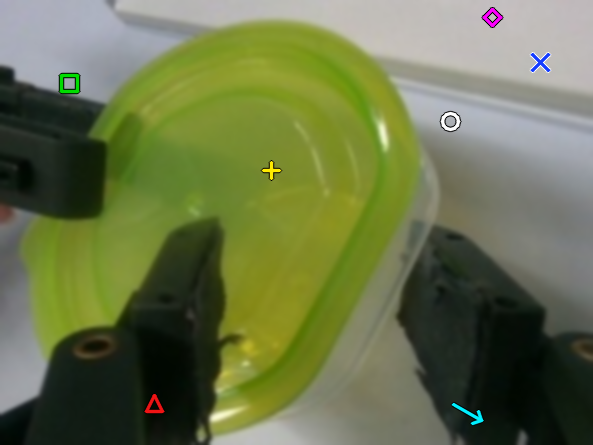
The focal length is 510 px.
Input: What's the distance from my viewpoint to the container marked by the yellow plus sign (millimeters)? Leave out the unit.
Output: 119
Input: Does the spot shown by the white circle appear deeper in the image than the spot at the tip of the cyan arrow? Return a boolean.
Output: true
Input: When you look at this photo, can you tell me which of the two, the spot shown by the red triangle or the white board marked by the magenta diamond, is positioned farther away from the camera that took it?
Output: white board marked by the magenta diamond
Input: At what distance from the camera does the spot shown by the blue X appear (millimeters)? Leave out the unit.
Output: 163
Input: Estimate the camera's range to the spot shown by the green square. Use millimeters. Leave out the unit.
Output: 310
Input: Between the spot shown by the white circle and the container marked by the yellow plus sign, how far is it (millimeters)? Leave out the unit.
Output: 89
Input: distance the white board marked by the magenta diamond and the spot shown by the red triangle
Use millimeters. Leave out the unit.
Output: 167
